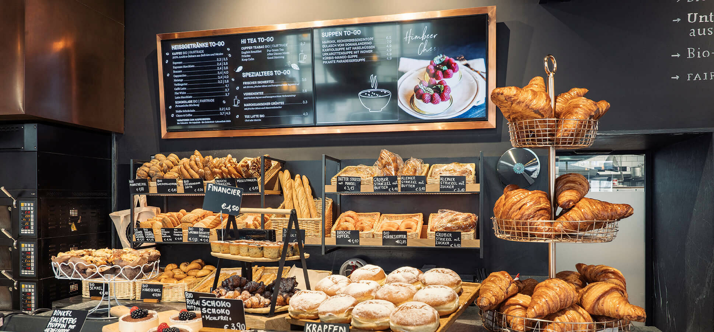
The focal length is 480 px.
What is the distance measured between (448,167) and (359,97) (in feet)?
2.78

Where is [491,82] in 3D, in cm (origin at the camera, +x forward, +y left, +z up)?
(323, -91, 57)

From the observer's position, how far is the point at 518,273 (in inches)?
126

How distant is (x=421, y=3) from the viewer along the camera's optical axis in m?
3.46

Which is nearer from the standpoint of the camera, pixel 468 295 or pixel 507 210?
pixel 507 210

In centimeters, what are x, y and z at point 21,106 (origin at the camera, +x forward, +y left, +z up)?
(294, 208, 37)

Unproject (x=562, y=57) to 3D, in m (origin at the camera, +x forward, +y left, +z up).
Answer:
(3.24, -1.40, 0.74)

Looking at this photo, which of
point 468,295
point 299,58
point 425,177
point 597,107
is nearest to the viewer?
point 597,107

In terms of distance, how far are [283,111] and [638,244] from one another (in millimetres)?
2602

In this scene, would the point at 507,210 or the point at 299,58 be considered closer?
the point at 507,210

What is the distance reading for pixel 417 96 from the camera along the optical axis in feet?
11.0

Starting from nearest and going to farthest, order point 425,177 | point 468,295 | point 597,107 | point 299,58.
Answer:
point 597,107
point 468,295
point 425,177
point 299,58

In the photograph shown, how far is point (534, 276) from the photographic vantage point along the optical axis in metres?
3.16

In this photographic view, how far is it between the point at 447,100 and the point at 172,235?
2114mm

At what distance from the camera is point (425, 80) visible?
11.0 ft

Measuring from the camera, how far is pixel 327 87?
350 cm

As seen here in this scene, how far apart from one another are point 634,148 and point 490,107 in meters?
0.92

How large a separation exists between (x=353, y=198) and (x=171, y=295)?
138cm

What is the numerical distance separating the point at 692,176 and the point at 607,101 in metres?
0.95

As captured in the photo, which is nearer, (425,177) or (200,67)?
(425,177)

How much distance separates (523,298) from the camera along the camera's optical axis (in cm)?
155

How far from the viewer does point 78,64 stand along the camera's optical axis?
342 centimetres

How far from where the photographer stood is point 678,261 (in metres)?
2.57
